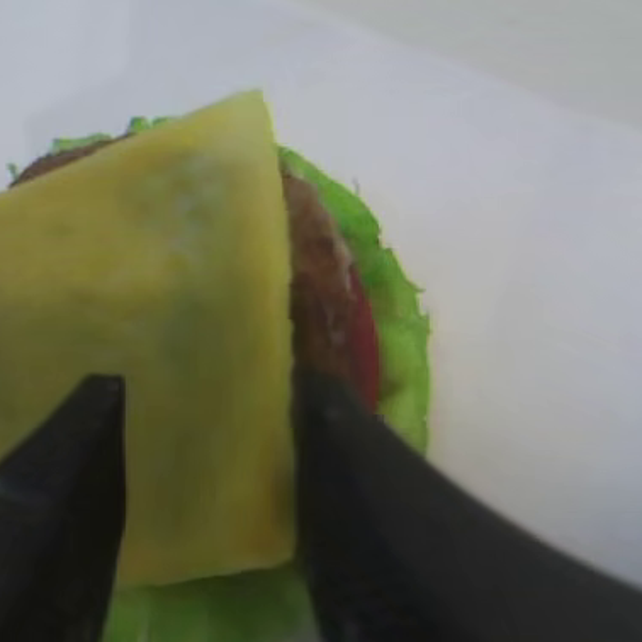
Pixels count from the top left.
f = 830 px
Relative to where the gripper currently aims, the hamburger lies 0.5cm to the left and 1.4cm up.
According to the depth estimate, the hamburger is 15.3cm from the camera.
